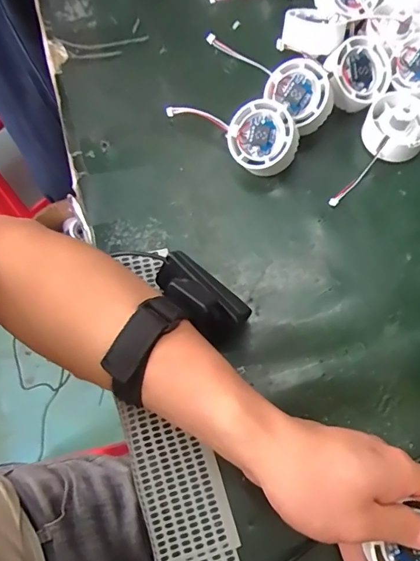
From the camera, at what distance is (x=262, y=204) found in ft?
1.24

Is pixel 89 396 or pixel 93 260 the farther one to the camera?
pixel 89 396

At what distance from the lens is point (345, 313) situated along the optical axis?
0.33m

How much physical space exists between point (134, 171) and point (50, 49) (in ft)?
0.53

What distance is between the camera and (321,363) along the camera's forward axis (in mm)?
318

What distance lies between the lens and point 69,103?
0.41m

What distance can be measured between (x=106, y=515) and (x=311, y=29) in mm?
509

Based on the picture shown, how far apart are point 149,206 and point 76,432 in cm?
78.1

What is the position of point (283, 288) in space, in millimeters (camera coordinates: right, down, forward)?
(59, 7, 348)

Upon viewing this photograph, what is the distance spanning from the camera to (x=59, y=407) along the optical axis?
3.245ft

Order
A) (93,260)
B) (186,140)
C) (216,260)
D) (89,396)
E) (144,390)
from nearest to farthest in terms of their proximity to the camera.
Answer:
1. (144,390)
2. (93,260)
3. (216,260)
4. (186,140)
5. (89,396)

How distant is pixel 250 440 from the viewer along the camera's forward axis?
237 millimetres

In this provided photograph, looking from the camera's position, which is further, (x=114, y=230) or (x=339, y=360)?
(x=114, y=230)

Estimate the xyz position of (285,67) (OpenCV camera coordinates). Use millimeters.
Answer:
(63, -176, 374)

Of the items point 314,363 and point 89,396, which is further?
point 89,396

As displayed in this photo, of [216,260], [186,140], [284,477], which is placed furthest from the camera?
[186,140]

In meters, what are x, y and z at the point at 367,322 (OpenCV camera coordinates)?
(0.120, 0.032, 0.329)

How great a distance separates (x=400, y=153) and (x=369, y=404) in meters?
0.21

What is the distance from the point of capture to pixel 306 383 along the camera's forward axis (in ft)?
1.03

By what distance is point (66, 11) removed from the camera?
18.31 inches

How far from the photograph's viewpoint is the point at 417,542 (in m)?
0.24

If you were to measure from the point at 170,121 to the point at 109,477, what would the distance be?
378 mm

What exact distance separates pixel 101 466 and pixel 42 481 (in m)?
0.07
